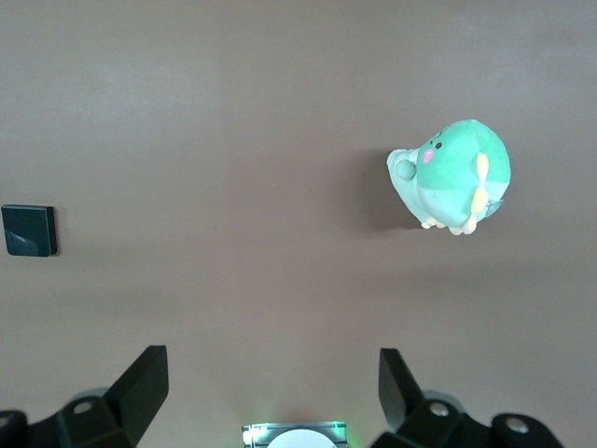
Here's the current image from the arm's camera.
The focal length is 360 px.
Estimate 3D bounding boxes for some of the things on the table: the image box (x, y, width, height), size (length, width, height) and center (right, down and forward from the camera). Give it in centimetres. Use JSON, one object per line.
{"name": "teal dinosaur plush toy", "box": [387, 119, 123, 116], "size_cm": [12.4, 10.5, 18.5], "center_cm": [18.6, -6.7, 48.3]}

